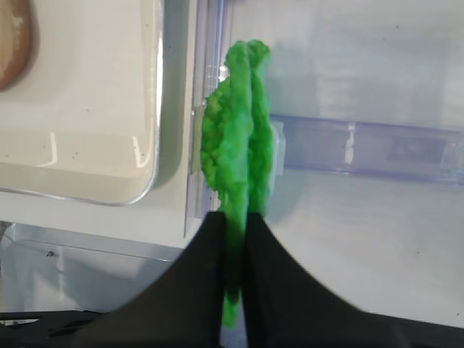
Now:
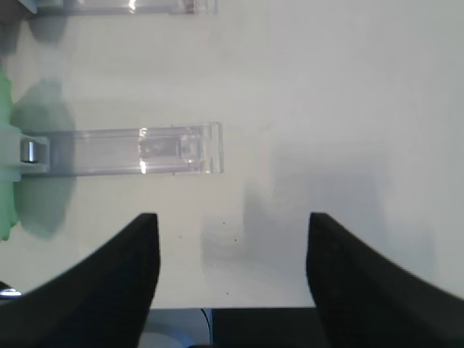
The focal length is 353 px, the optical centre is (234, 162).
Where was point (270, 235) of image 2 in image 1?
out of view
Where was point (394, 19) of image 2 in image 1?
out of view
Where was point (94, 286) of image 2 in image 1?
on the gripper
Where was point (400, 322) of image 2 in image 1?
on the gripper
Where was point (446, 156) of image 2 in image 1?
out of view
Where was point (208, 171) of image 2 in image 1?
out of view
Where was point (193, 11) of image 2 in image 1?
out of view
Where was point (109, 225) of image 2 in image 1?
[342, 226]
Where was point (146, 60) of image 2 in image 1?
[431, 30]
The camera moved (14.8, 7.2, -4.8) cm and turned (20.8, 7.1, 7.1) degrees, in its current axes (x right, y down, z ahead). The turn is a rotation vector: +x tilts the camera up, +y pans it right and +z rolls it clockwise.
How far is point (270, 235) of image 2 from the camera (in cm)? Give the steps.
Match in image 1: out of view, so can't triangulate
Depth ≈ 26.5 cm
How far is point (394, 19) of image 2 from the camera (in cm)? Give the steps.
Match in image 1: out of view, so can't triangulate
Depth ≈ 27.9 cm
